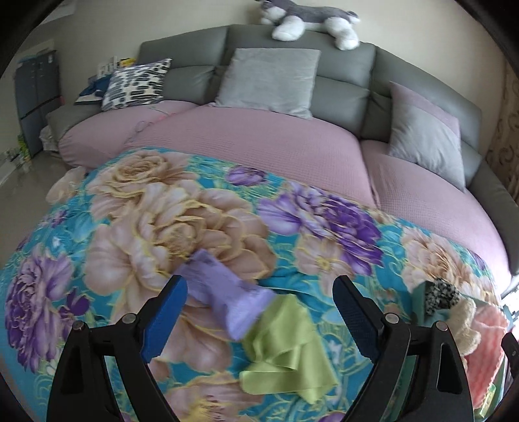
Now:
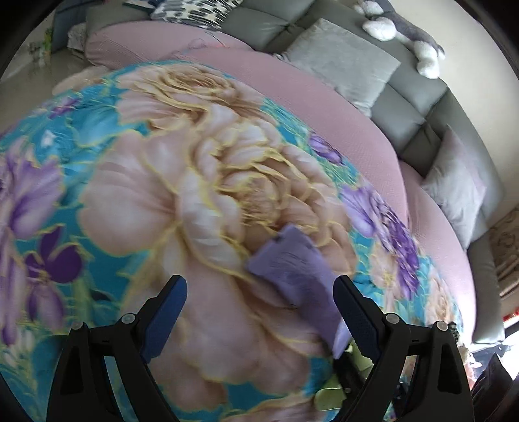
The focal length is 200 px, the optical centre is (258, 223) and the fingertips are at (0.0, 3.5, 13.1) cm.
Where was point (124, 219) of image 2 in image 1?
[107, 276]
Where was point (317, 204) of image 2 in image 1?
[230, 227]
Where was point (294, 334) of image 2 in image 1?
[211, 325]
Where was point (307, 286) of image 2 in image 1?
[207, 290]
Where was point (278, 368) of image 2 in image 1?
[202, 351]
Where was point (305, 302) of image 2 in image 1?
[210, 301]
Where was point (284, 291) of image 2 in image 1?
[195, 296]
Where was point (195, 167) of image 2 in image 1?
[139, 235]
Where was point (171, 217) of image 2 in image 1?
[130, 268]
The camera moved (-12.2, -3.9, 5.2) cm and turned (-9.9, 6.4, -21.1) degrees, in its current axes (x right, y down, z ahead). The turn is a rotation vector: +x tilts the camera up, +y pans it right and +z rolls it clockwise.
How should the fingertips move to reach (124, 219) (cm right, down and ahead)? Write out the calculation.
Same point in image 1: (107, 276)
Lens distortion: too large to triangulate
Estimated depth ~ 11.8 cm
Right of the camera ~ -9.5 cm
Down from the camera ~ -0.3 cm
From the fingertips = (right, down, depth) - fingertips = (-9.5, -0.3, 11.8) - (0.0, 3.5, 13.1) = (-9.5, -3.8, -1.3) cm
Would the fingertips close on that exact spot? no
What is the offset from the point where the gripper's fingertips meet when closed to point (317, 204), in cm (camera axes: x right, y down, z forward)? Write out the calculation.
Same point in image 1: (230, 227)
Lens distortion: small
With the camera's turn undone = (230, 227) rotated by (9.9, -6.4, 21.1) degrees = (213, 178)
Shift in x = 213 - 317 = -104 px
Pixels from centre = 213 - 258 = -45 px
Depth = (focal length * move right - pixels from centre * move ahead) / shift = (200 * (-12.2) - (-45) * 5.2) / (-104) = (-2440 - (-234)) / (-104) = -2206 / (-104) = 21.2 cm
Right of the camera ~ 6.4 cm
Down from the camera ~ -2.1 cm
From the fingertips = (right, down, depth) - fingertips = (6.4, -2.1, 21.2) - (0.0, 3.5, 13.1) = (6.4, -5.6, 8.1) cm
Would the fingertips close on that exact spot? no
